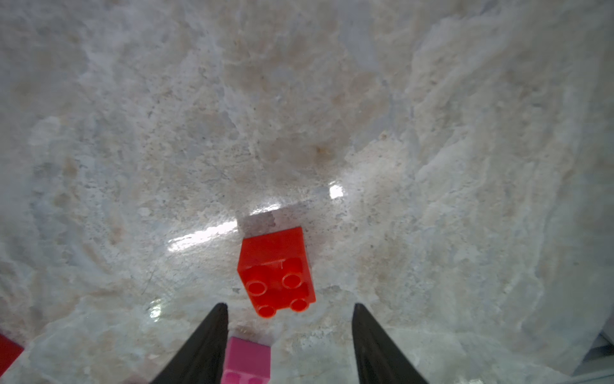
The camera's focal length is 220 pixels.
Operator: Left or right of the gripper: the pink brick at x=248, y=356?
Robot: left
Operator: To aim straight at the pink brick at x=248, y=356, how far up or down in the gripper's frame should the gripper travel?
Robot: 7.4 cm down
Operator: Camera-to-pink brick at x=248, y=356 range?
Robot: around 14.9 cm
